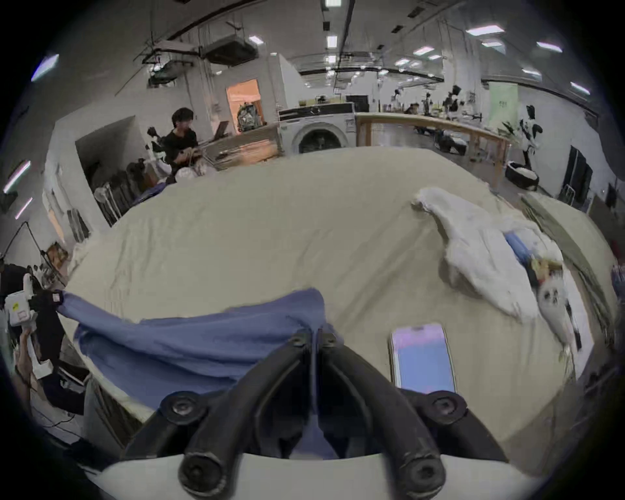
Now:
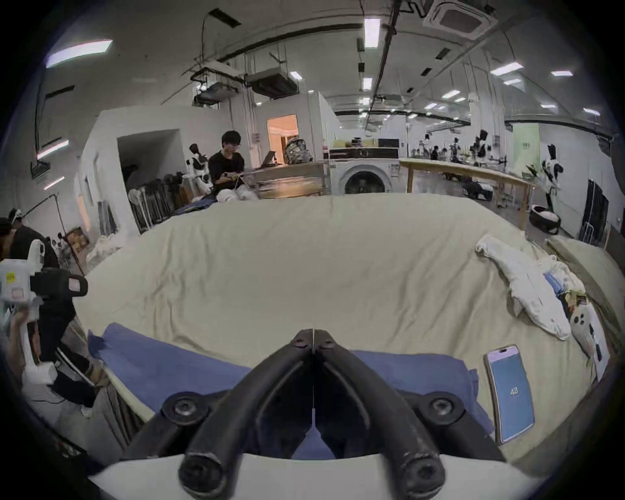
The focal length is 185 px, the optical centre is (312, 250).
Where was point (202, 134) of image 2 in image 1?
[159, 115]
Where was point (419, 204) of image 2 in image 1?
[361, 157]
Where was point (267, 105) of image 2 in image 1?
[226, 73]
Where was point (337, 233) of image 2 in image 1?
[263, 198]
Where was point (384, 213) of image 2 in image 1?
[321, 170]
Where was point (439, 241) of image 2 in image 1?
[371, 194]
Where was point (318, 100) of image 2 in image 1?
[279, 62]
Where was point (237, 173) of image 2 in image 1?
[192, 148]
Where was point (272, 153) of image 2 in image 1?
[226, 123]
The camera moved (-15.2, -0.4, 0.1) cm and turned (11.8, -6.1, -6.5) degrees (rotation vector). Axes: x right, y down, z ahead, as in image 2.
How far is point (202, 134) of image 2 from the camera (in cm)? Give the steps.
In image 1: (159, 115)
Lens distortion: too large to triangulate
Depth ≈ 430.4 cm
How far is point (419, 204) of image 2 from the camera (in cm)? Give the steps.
In image 1: (361, 157)
Lens distortion: too large to triangulate
Depth ≈ 74.2 cm
